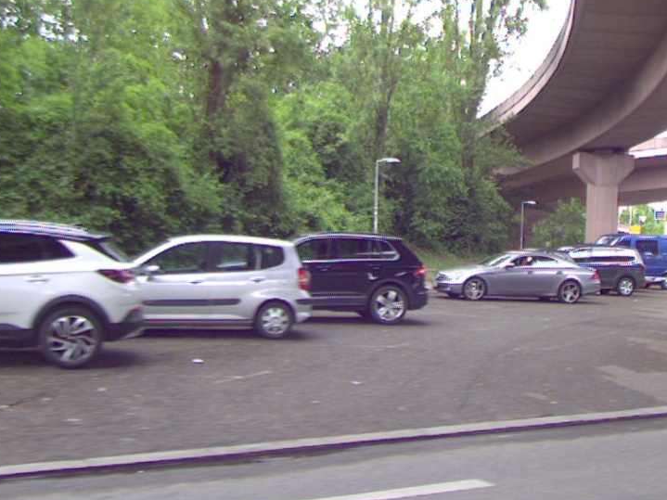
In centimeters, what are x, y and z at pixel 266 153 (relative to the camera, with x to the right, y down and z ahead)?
(-201, -278, 2783)

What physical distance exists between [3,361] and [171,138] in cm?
1488

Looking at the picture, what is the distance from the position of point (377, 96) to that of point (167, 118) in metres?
11.3

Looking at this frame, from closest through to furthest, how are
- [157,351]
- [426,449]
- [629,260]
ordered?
[426,449]
[157,351]
[629,260]

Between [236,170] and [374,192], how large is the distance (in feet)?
34.3

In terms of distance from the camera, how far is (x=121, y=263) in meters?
11.1

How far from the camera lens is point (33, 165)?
22811mm

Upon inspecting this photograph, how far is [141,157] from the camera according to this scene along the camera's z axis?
2405 centimetres

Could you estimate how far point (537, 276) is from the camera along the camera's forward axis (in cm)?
2546

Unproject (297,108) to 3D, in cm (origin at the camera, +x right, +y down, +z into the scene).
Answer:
(-151, -581, 3932)

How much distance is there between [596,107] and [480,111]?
1080 centimetres

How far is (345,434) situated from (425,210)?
3633 centimetres

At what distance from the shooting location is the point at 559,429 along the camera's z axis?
889 cm

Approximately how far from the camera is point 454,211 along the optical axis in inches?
1822

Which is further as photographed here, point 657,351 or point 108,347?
point 657,351

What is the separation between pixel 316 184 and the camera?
3397cm

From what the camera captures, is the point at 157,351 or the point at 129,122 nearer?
the point at 157,351

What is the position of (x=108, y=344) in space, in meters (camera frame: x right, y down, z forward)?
(-2.97, 1.21, 12.12)

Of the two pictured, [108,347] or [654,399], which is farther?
[108,347]

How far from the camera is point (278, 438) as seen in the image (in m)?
8.05

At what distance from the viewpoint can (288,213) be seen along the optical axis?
3008 centimetres

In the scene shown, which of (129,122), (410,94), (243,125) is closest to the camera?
(129,122)

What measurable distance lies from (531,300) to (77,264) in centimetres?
1465
